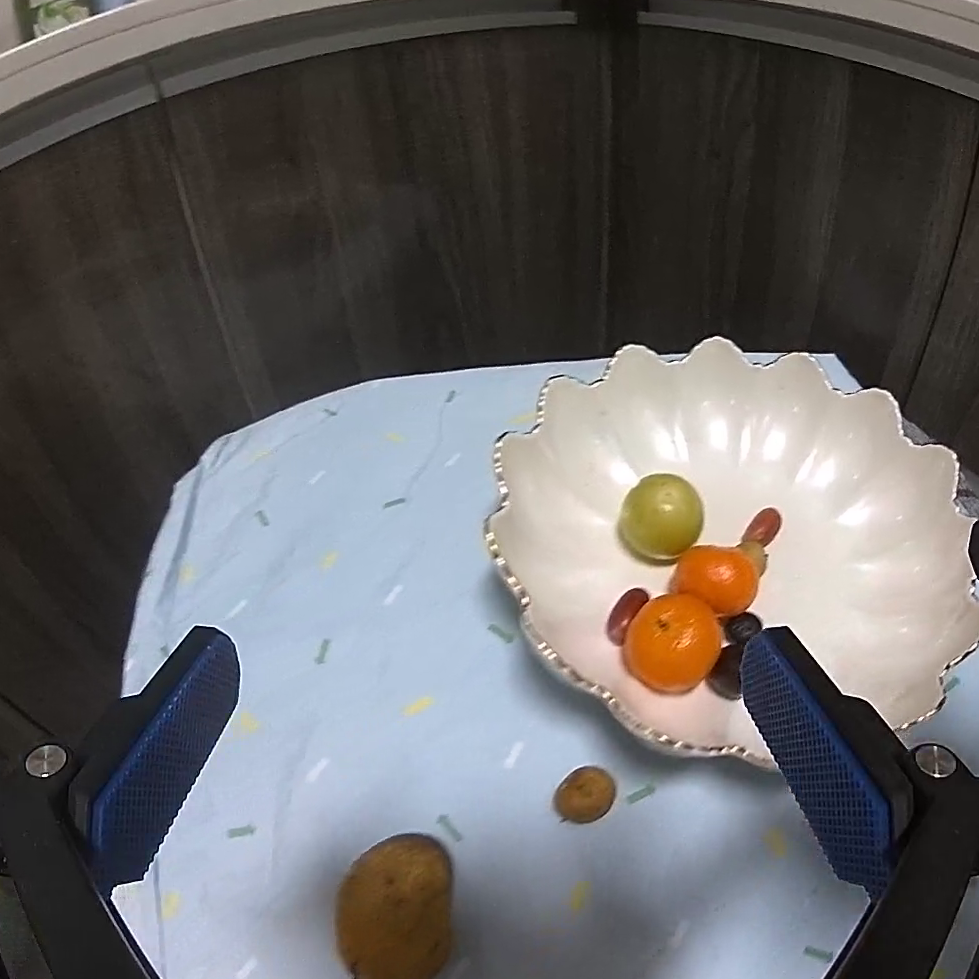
Prompt: If this photo were rotated a quarter turn anticlockwise, which part would the smooth green fruit at column 660, row 515 end up in, bottom or top?
Response: top

Prompt: Which side should I shove the scalloped bowl at column 872, row 578 from, left or right, so it slides out of the frame across the closer side edge?
Response: left

